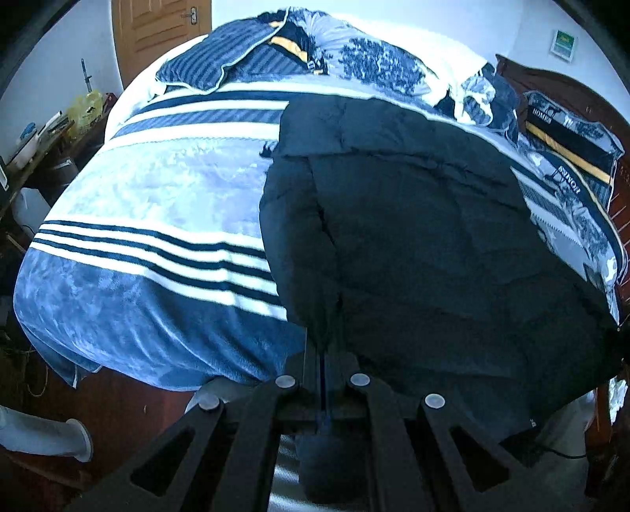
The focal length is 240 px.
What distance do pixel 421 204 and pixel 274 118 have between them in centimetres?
37.9

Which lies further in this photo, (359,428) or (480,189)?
(480,189)

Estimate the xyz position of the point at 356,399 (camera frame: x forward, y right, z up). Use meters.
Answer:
(0.072, 0.014, -0.043)

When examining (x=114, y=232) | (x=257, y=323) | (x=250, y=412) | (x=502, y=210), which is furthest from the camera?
(x=502, y=210)

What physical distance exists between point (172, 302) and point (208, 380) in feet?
0.298

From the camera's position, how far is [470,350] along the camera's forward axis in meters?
0.196

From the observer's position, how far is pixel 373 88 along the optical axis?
67.5 centimetres

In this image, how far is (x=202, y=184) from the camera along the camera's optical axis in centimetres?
32.5

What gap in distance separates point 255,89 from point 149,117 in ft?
1.128

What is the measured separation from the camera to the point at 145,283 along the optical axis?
0.230m

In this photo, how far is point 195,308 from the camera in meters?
0.228

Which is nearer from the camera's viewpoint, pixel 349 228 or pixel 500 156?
pixel 349 228

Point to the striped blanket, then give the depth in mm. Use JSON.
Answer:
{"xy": [150, 236], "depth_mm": 268}

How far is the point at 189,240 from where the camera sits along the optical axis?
0.271 meters

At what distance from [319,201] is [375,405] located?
239 millimetres

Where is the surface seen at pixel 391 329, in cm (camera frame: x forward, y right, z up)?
(20.4, 6.8, -5.3)

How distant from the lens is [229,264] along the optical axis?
261 mm

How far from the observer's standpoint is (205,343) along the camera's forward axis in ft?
0.692
